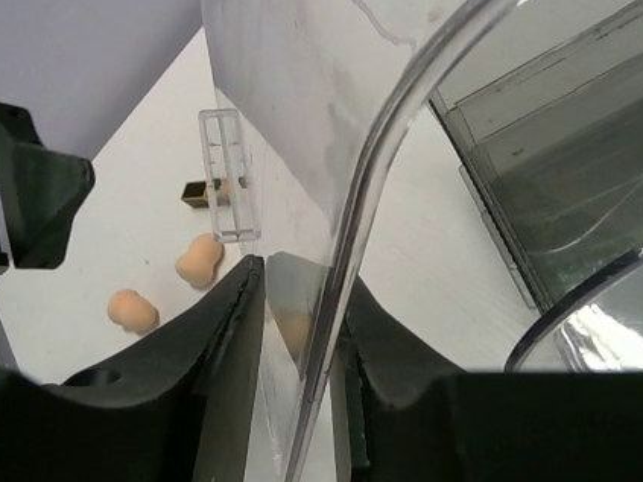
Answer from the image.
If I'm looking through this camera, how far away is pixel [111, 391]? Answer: 2.7 inches
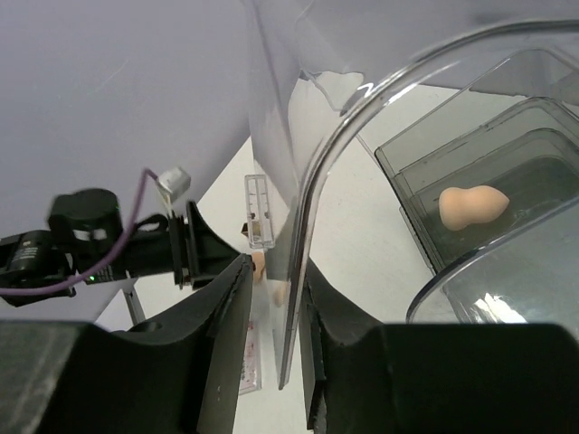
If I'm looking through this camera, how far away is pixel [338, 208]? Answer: 23.6 inches
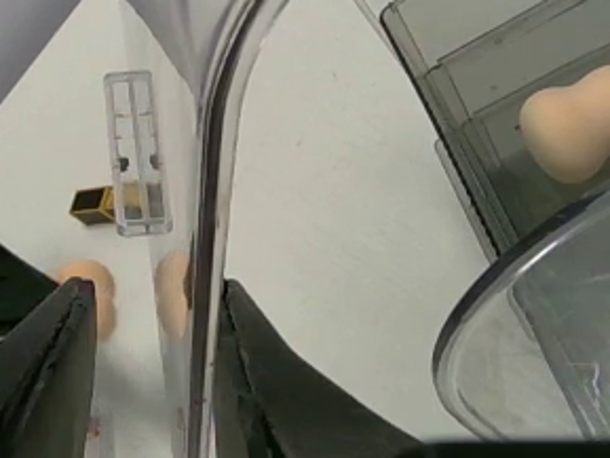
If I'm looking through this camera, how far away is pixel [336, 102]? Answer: 23.9 inches
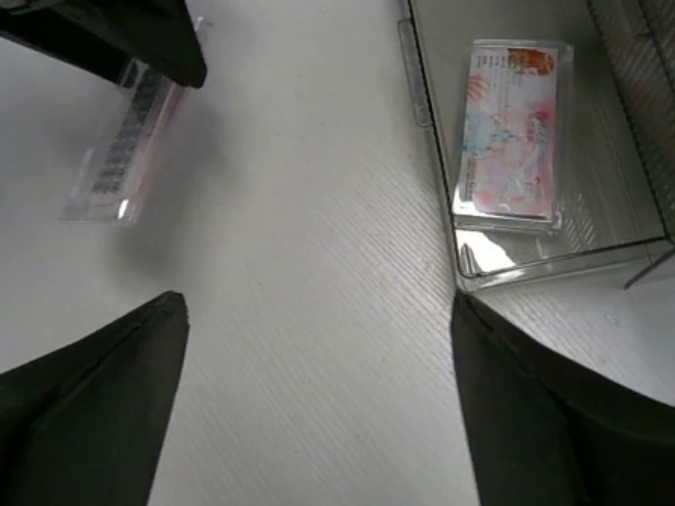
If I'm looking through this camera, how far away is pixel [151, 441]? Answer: 5.0 inches
